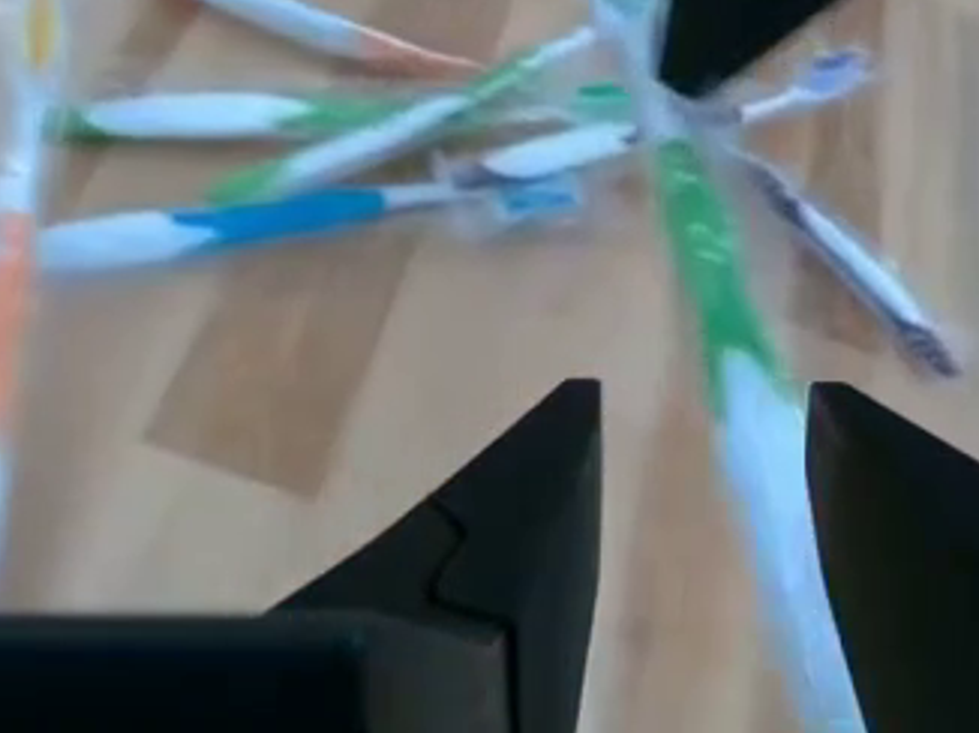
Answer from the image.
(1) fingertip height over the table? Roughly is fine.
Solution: The tool tip's height over the table is 0.17 metres.
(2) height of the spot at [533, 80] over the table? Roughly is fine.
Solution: Relative to the table, the height of the spot at [533, 80] is 0.02 metres.
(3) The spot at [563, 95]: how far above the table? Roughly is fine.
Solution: Measured up from the table, the spot at [563, 95] is at 0.02 metres.
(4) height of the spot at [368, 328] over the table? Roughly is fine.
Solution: Measured up from the table, the spot at [368, 328] is at 0.00 metres.
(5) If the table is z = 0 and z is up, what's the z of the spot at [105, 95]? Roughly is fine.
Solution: The spot at [105, 95] is 0.00 metres above the table.
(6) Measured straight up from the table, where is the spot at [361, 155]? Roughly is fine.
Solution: Relative to the table, the height of the spot at [361, 155] is 0.02 metres.
